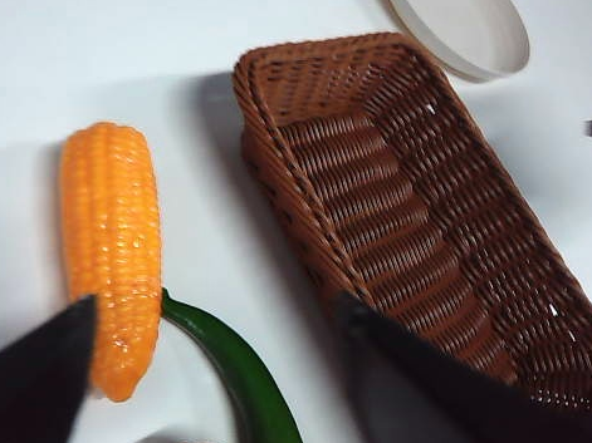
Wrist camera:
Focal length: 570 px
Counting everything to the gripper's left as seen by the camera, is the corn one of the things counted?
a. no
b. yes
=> b
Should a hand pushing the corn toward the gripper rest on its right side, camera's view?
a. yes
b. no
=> b
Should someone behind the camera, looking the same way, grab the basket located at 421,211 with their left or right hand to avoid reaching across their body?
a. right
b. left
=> a
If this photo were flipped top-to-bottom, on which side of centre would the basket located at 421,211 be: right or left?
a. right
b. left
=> a
